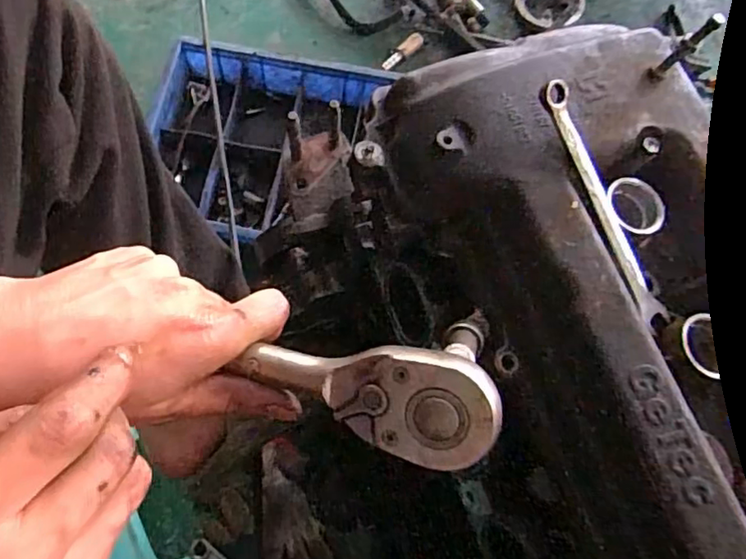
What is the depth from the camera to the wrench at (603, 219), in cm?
34.9
